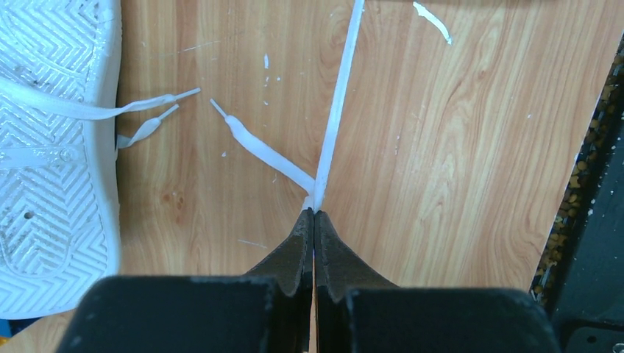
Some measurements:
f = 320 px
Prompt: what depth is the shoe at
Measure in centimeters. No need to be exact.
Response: 17 centimeters.

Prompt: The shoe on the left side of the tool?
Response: Yes.

